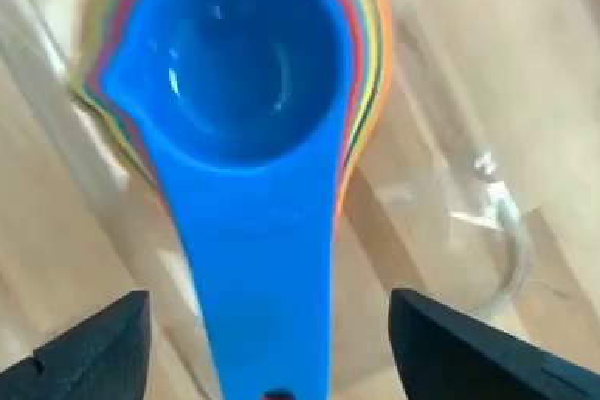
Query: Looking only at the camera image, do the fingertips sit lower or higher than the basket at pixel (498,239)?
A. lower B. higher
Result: A
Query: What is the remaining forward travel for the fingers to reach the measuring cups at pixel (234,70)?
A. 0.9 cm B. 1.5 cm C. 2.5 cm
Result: C
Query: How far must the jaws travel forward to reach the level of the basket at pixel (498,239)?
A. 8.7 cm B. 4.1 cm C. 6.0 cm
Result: A
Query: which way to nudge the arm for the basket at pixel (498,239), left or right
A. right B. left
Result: A
